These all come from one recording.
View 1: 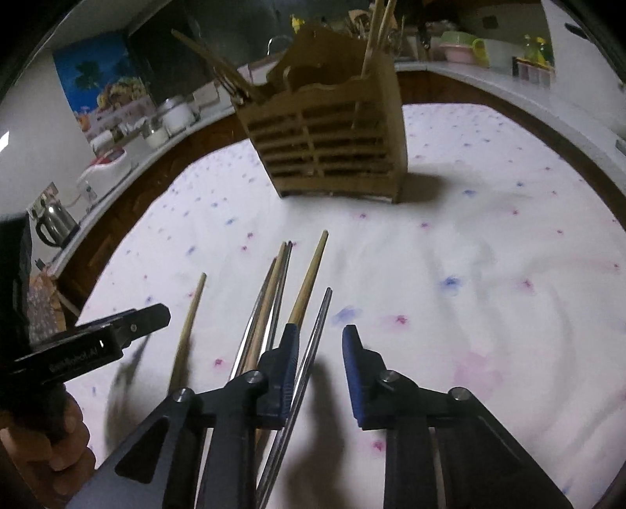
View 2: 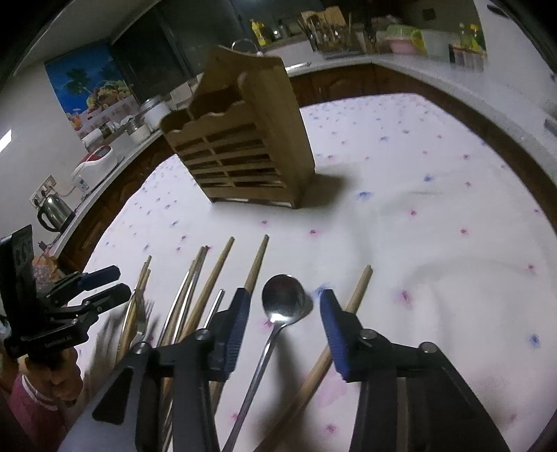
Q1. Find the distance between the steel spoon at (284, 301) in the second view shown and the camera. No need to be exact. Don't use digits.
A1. Five inches

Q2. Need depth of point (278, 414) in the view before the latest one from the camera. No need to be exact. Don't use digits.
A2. Three inches

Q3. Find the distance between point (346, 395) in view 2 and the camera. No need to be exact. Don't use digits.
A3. Four inches

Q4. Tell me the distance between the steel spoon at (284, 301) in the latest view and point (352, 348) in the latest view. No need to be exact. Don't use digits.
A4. Three inches

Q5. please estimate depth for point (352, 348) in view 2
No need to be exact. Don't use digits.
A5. Three inches

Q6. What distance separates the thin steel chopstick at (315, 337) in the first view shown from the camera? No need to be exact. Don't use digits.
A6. Six inches

